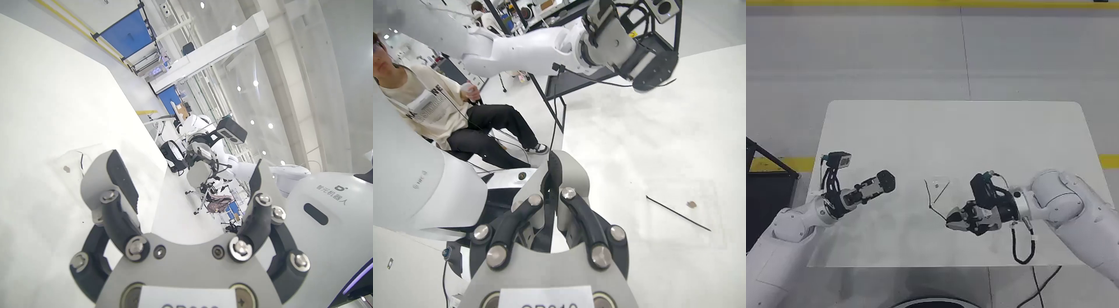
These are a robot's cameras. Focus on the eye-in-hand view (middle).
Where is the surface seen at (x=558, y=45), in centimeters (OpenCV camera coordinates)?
(1.1, -23.2, 30.1)

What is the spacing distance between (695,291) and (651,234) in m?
0.09

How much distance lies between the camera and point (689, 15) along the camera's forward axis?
1.18 m

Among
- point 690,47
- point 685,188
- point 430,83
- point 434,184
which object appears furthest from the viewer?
point 690,47

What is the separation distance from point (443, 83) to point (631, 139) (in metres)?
0.95

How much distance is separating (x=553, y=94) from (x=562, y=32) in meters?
0.53

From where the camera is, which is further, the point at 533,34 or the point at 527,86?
the point at 527,86

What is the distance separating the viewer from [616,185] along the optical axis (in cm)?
27.7

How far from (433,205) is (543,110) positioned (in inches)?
45.68

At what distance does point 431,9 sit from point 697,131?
598mm

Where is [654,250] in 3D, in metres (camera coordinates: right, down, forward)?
(0.152, 0.148, 0.203)

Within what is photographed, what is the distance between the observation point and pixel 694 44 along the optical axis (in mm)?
985

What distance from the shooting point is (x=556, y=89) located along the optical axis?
0.84m

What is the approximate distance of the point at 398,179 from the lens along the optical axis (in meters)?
0.25

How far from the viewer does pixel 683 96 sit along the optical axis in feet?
1.01

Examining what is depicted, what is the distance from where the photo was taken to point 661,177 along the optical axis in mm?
250

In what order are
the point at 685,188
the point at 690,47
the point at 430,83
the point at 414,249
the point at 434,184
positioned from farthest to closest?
the point at 414,249
the point at 690,47
the point at 430,83
the point at 434,184
the point at 685,188

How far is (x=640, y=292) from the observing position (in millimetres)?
184

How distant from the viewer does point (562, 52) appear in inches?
11.78

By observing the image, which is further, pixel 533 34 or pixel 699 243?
pixel 533 34

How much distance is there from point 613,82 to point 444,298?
5.326ft

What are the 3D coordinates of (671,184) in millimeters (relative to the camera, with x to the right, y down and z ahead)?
(206, 57, 238)

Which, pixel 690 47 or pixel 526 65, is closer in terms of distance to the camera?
pixel 526 65
